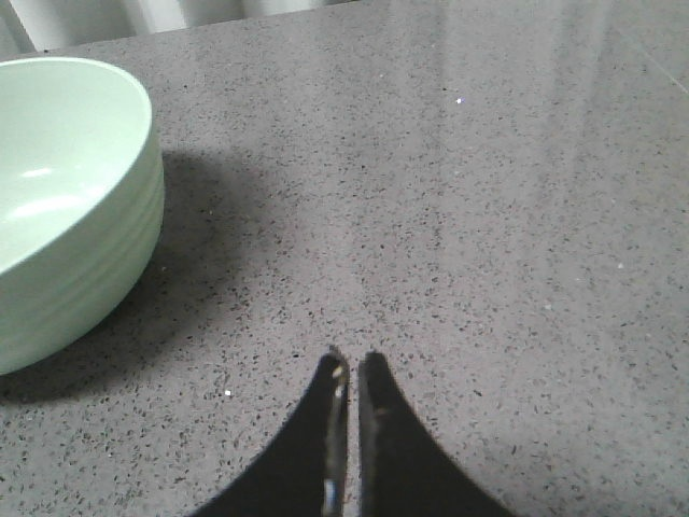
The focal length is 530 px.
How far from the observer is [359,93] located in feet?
1.415

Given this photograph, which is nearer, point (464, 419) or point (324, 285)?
point (464, 419)

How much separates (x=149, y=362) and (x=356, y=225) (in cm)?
13.9

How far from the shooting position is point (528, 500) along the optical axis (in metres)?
0.207

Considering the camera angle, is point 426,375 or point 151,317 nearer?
point 426,375

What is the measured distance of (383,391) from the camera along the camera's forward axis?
3.69 inches

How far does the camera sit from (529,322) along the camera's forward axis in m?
0.263

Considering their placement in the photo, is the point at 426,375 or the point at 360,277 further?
the point at 360,277

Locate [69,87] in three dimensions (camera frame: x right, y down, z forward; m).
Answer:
(-0.162, -0.093, 0.310)

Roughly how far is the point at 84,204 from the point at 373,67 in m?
0.258

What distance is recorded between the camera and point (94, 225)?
0.691 feet

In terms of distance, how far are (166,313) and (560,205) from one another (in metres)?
0.236

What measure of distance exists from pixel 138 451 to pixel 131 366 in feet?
0.153

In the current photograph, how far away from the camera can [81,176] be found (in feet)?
1.121

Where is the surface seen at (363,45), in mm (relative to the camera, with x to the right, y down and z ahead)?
(14, -186, 488)

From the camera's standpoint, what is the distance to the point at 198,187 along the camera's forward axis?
1.199 feet

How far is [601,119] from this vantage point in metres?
0.372

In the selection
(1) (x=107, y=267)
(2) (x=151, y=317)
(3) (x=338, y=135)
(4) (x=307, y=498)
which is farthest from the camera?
(3) (x=338, y=135)

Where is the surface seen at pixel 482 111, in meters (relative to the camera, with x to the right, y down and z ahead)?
(0.100, -0.101, 0.394)

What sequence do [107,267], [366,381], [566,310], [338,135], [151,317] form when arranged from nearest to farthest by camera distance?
[366,381] → [107,267] → [566,310] → [151,317] → [338,135]

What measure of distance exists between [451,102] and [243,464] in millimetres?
298

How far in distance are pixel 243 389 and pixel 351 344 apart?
2.22 inches

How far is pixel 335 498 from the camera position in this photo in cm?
6.8
